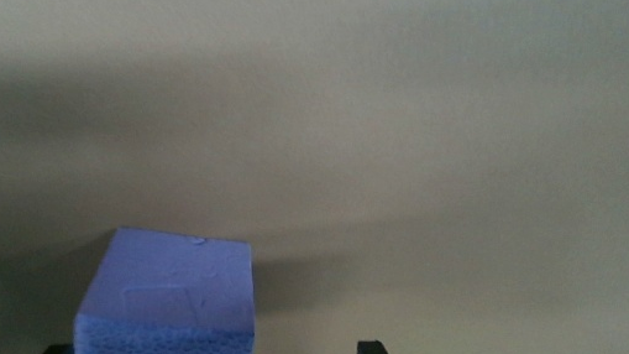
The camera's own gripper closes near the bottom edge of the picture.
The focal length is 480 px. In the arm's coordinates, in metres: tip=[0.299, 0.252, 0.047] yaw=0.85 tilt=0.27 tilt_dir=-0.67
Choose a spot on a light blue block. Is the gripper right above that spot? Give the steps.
Light blue block: pixel (164, 321)
Where the gripper would land: (217, 348)
Offset right in the picture: about -0.015 m
Offset up in the picture: about 0.019 m
Picture right, in the arm's axes = (cos(yaw), sin(yaw)) = (cos(0.85), sin(0.85)) = (0.660, 0.751)
Picture up, in the arm's axes = (-sin(yaw), cos(yaw)) = (-0.751, 0.660)
Move = offset right * picture right + offset up * picture up = -0.015 * (0.660, 0.751) + 0.019 * (-0.751, 0.660) = (-0.024, 0.001) m
Target = tip + move = (0.299, 0.252) + (-0.024, 0.001) = (0.275, 0.253) m
Distance to move = sqrt((-0.024)^2 + 0.001^2) = 0.024 m
Lined up (within 0.02 m)? 0.024 >= 0.02, so no
